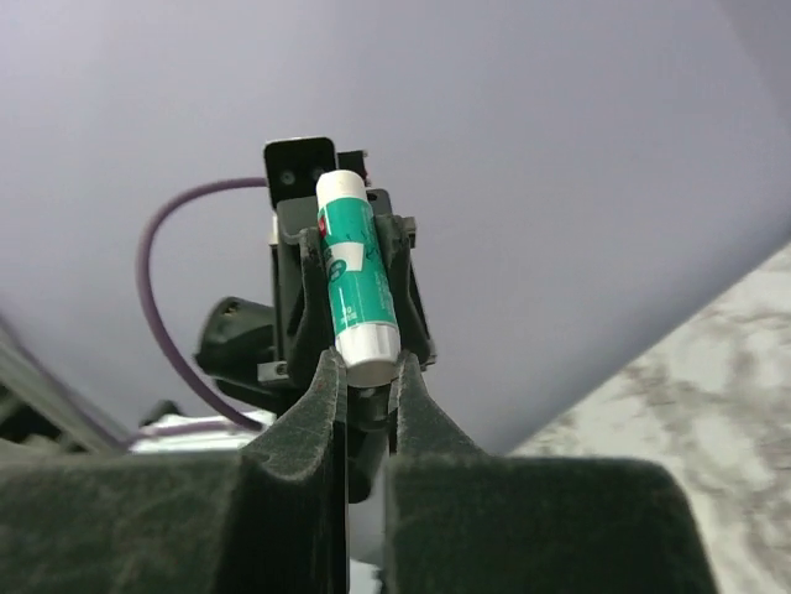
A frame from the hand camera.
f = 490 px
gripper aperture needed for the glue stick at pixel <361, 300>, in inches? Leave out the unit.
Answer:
0.7
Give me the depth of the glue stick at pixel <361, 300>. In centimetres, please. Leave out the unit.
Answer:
14.2
